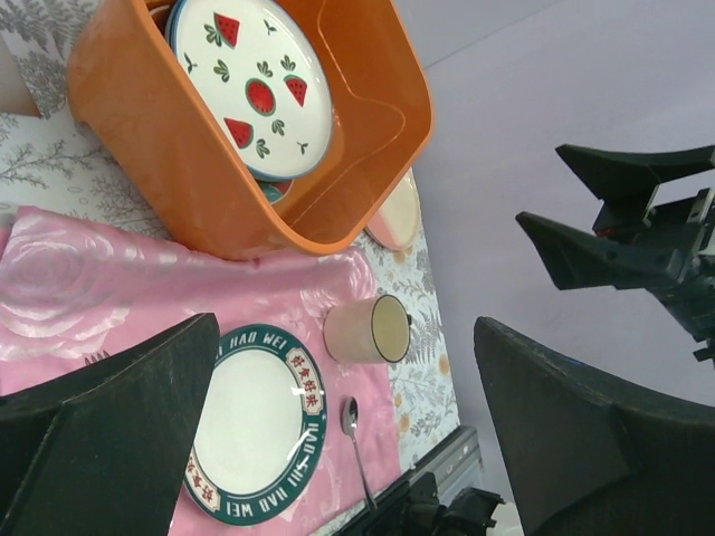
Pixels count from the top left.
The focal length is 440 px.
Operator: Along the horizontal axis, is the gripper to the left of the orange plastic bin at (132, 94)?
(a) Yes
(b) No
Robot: b
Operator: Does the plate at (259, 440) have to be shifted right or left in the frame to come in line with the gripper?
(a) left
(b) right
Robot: b
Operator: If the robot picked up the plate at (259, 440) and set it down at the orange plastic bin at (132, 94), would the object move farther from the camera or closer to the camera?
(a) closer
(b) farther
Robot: a
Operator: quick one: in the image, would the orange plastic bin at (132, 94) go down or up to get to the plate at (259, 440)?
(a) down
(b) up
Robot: a
